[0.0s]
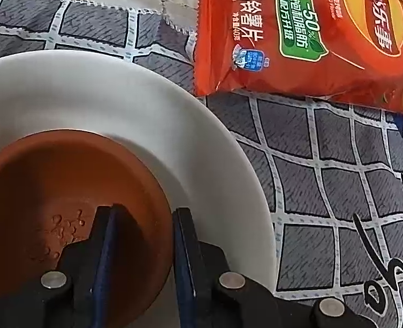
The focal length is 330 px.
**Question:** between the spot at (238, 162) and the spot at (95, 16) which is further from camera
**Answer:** spot at (95, 16)

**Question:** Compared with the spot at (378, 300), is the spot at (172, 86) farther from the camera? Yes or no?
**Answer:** No

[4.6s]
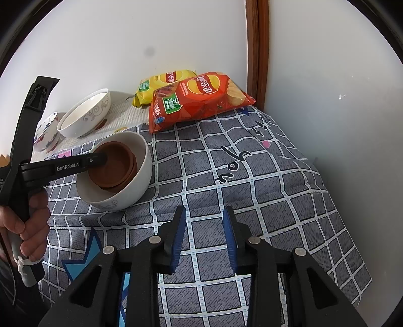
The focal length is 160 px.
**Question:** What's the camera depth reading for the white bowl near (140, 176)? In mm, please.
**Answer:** 170

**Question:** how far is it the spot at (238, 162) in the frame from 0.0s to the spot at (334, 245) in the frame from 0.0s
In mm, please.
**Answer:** 103

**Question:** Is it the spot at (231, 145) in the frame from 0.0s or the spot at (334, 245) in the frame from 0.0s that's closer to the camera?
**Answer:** spot at (231, 145) in the frame from 0.0s

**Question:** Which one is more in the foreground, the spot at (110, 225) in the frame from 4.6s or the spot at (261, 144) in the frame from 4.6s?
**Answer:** spot at (110, 225) in the frame from 4.6s

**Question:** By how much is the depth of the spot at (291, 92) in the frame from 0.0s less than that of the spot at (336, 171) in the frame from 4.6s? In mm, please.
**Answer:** 66

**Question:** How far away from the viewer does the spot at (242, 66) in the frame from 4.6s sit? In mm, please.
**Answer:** 423

